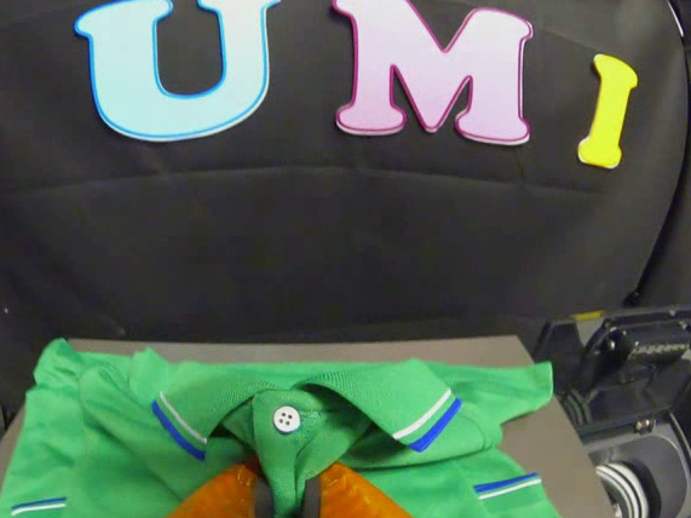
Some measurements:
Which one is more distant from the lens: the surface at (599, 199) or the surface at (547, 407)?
the surface at (599, 199)
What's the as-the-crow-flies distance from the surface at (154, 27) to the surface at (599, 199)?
96 centimeters
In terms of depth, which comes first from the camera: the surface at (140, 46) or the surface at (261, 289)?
the surface at (140, 46)
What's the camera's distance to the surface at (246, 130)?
59 centimeters
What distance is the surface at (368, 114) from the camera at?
62 centimeters
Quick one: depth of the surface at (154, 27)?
46 centimeters
